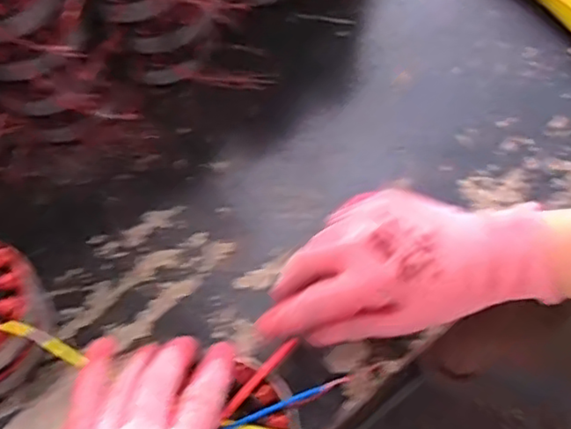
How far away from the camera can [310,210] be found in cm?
45.6

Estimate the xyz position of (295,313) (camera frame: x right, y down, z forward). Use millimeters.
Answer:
(5, 56, 356)

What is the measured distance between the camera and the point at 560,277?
35.9cm

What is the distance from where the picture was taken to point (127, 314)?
16.68 inches

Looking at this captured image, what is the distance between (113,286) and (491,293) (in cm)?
24.5

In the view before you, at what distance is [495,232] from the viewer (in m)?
0.36

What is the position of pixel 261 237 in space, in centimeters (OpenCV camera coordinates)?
(-1.7, 1.6, 44.9)

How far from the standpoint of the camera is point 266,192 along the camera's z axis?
1.536 feet

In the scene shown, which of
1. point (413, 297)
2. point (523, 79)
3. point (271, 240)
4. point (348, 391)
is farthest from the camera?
point (523, 79)

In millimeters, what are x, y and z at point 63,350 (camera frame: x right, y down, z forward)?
(-130, 79, 360)

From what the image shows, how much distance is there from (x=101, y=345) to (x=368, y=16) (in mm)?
347

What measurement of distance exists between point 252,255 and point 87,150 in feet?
0.51

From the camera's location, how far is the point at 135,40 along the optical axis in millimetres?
468

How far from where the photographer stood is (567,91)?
0.49m

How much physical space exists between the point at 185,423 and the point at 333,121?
0.871 feet

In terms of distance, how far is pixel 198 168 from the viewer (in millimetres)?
478

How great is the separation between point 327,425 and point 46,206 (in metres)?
0.26

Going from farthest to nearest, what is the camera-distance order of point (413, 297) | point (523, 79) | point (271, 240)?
point (523, 79) > point (271, 240) > point (413, 297)

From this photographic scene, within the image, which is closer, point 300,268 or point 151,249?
point 300,268

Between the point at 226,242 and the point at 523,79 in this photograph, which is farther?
the point at 523,79

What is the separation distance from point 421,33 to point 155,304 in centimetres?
30.3

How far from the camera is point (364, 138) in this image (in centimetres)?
48.1

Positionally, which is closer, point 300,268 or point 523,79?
point 300,268
